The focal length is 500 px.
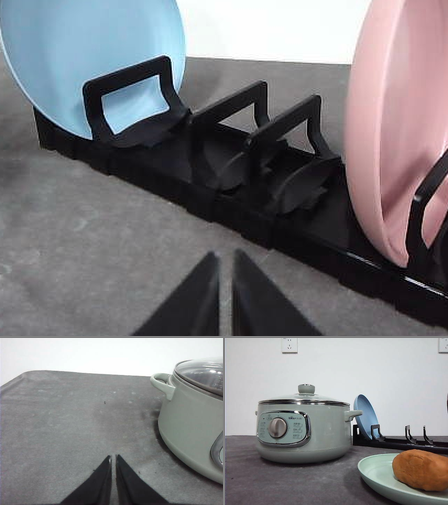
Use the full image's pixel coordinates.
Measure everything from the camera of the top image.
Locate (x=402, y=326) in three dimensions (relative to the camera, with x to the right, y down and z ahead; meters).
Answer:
(0.103, 0.092, 0.294)

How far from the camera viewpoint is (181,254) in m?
0.346

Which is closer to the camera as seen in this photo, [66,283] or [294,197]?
[66,283]

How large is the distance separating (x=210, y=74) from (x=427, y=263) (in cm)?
43.1

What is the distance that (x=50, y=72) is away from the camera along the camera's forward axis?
431 millimetres

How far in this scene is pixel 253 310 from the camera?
93 mm

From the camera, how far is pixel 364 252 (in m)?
0.309

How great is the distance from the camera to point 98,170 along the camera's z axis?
441 mm

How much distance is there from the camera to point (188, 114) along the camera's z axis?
19.68 inches

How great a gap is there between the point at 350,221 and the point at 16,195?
0.865 ft

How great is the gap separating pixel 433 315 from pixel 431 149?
0.137 meters

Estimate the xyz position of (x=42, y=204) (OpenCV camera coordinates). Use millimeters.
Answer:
(-143, 29, 395)

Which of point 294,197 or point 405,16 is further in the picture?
point 294,197

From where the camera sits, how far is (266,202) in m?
0.353

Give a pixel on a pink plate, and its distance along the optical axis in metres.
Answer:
(412, 96), 0.355 metres

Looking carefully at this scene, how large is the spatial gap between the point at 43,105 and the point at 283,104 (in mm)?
275

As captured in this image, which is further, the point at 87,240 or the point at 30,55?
the point at 30,55

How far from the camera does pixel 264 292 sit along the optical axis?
102 millimetres

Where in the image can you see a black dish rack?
[303,205]

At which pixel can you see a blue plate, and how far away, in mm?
[92,28], 464 mm
